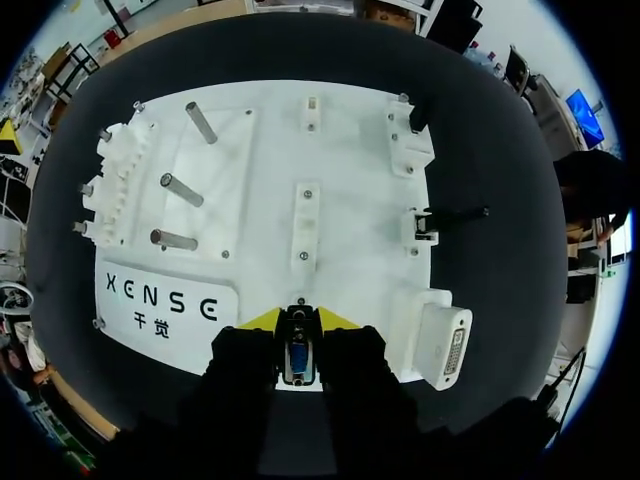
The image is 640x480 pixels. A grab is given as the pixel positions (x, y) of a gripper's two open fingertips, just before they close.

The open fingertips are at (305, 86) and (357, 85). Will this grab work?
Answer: No

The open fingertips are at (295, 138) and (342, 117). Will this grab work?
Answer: No

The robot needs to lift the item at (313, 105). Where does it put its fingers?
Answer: [[290, 115], [333, 115]]

